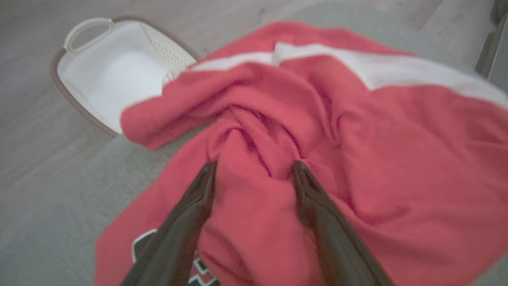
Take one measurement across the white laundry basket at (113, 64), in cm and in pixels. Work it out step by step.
Real size ≈ 23.1 cm
Edge pixels: (72, 104), (156, 24)
Size in pixels = √((156 - 72)² + (104 - 24)²) = 116 px
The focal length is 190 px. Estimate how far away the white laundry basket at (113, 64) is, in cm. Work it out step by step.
Depth = focal length · real size / size in pixels = 190 · 23.1 / 116 = 37.8 cm
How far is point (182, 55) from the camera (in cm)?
40.7
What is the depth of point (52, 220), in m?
0.110
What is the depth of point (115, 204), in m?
0.115
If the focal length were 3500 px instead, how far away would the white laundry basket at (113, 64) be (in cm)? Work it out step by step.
Depth = focal length · real size / size in pixels = 3500 · 23.1 / 116 = 697.0 cm
